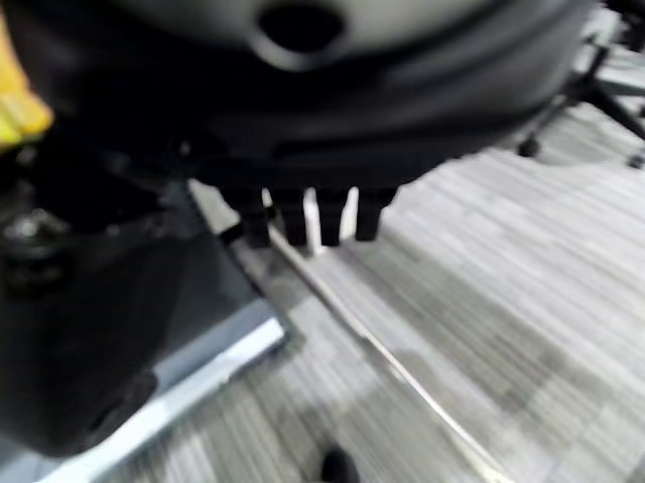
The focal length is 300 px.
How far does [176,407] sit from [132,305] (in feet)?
1.679

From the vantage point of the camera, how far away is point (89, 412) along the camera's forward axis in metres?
0.074

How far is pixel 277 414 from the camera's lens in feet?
1.827

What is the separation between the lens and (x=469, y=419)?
0.526 metres

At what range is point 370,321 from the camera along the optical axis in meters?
0.660

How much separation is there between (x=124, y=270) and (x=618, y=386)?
0.745m

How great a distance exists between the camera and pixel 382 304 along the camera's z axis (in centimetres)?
68.2

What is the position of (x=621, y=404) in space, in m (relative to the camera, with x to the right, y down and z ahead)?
(0.491, 0.256, 0.506)

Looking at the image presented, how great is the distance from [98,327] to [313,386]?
0.565 meters

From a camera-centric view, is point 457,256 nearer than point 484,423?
No

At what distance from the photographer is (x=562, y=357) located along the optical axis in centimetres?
56.3

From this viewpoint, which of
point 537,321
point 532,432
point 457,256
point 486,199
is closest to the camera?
point 532,432

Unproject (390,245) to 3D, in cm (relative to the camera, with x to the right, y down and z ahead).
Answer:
(16.6, -1.5, 78.2)

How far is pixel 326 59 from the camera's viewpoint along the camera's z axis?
0.045 metres

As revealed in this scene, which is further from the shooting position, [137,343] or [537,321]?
[537,321]

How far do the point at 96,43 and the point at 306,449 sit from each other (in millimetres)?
601

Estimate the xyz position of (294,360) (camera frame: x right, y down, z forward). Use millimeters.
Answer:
(-62, 221, 614)

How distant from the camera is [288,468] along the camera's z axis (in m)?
0.505

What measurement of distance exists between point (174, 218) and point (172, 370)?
541mm

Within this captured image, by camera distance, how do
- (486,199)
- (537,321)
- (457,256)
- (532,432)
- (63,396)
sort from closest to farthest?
(63,396), (532,432), (537,321), (457,256), (486,199)

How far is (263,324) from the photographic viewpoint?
21.66 inches

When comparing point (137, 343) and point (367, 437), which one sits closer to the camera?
point (137, 343)

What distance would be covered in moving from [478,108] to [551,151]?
1072 millimetres
